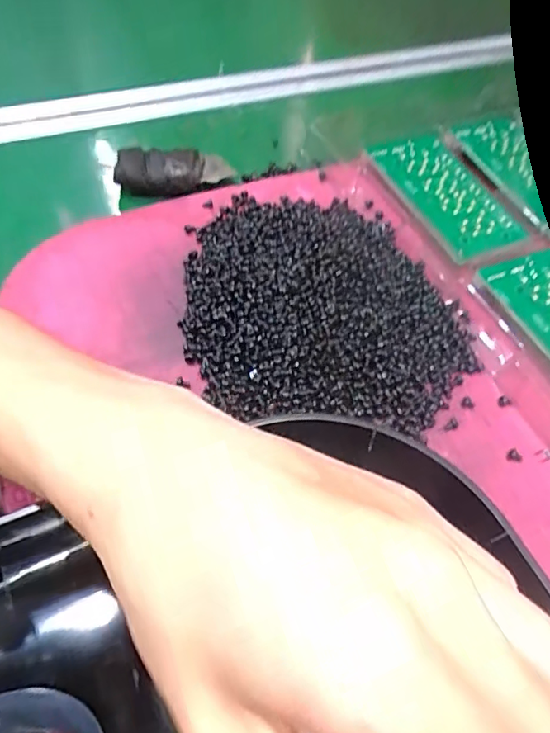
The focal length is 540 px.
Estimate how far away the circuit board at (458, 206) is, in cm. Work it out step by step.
Edge pixels: (398, 141), (493, 250)
True size ≈ 8.7 cm
Size in pixels = sqrt((493 - 398)^2 + (250 - 141)^2) = 145 px
Depth = focal length * true size / size in pixels = 540 * 8.7 / 145 = 32.4 cm
